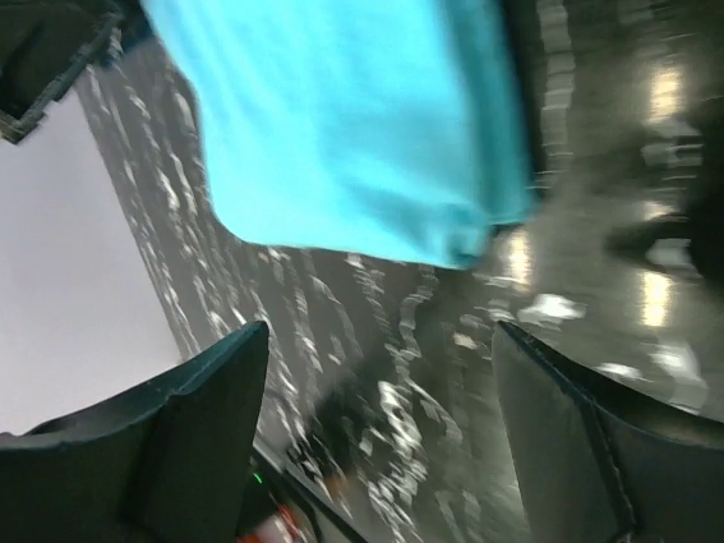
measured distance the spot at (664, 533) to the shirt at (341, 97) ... 15.4 cm
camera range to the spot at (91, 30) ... 26.4 cm
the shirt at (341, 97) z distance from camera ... 17.4 cm
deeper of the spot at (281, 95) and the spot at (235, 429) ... the spot at (281, 95)
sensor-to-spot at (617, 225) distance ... 14.4 cm
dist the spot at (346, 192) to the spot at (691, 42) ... 11.2 cm
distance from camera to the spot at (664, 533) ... 6.1 cm
